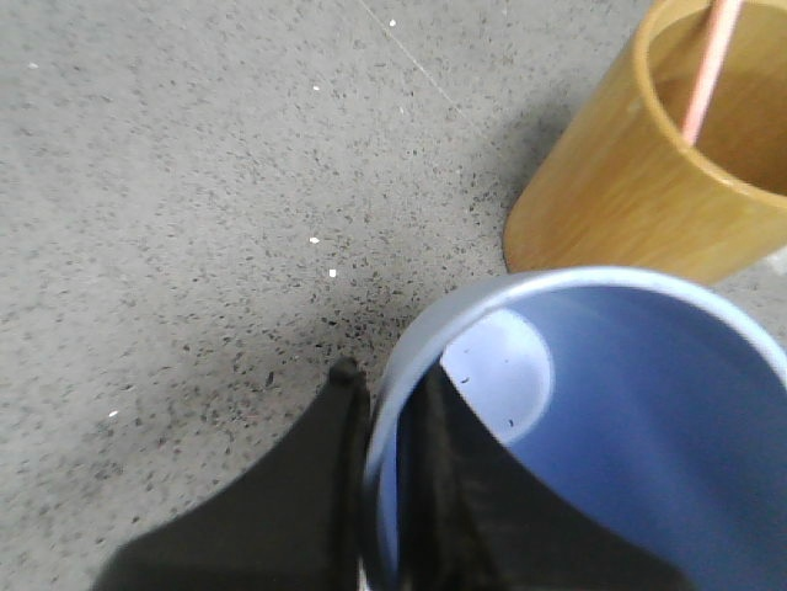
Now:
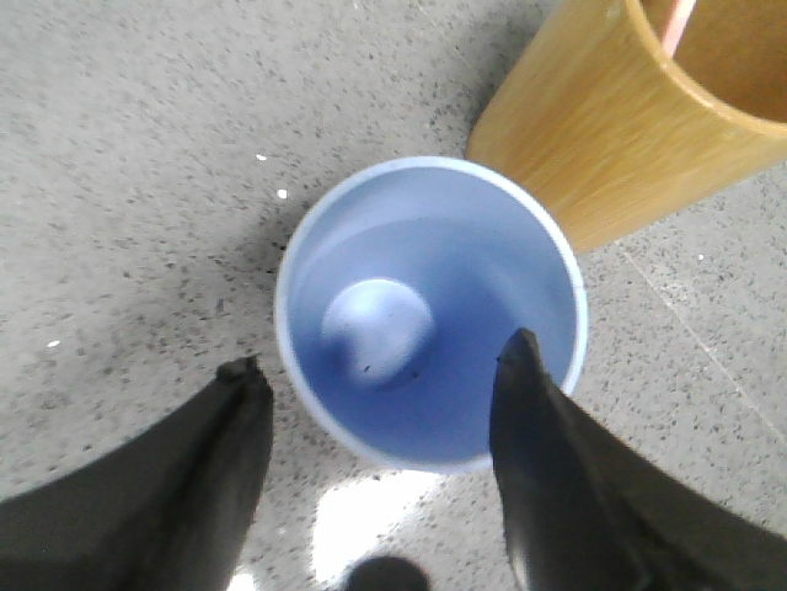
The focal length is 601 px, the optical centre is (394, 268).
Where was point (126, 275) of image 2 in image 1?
[185, 348]
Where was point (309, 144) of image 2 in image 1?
[358, 228]
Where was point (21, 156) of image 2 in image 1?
[101, 240]
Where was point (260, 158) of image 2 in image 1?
[313, 241]
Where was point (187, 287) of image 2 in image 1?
[241, 360]
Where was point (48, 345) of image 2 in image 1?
[108, 415]
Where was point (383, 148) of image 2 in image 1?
[425, 231]
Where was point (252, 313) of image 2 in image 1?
[301, 385]
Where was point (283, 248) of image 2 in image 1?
[332, 323]
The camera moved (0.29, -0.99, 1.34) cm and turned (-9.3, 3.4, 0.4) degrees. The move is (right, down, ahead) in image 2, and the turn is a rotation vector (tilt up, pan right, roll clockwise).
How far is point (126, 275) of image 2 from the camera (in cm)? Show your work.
Match in image 1: (185, 348)
Lens distortion: small
With the camera's turn undone = (185, 348) rotated by (9.3, -3.4, -0.4) degrees = (146, 252)
Parallax in y = 252 − 275 = -23 px
Pixels from centre = 252 − 268 = -16 px
Depth = (focal length × move down − pixels from centre × move ahead) ÷ parallax = (601 × (-0.99) − (-16) × 1.34) ÷ (-23) = (-594.99 − (-21.44)) ÷ (-23) = -573.55 ÷ (-23) = 24.9 cm
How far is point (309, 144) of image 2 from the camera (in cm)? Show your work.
Match in image 1: (358, 228)
Lens distortion: small
With the camera's turn undone = (358, 228) rotated by (9.3, -3.4, -0.4) degrees = (320, 128)
Parallax in y = 128 − 144 = -16 px
Pixels from centre = 128 − 268 = -140 px
Depth = (focal length × move down − pixels from centre × move ahead) ÷ parallax = (601 × (-0.99) − (-140) × 1.34) ÷ (-16) = (-594.99 − (-187.6)) ÷ (-16) = -407.39 ÷ (-16) = 25.5 cm
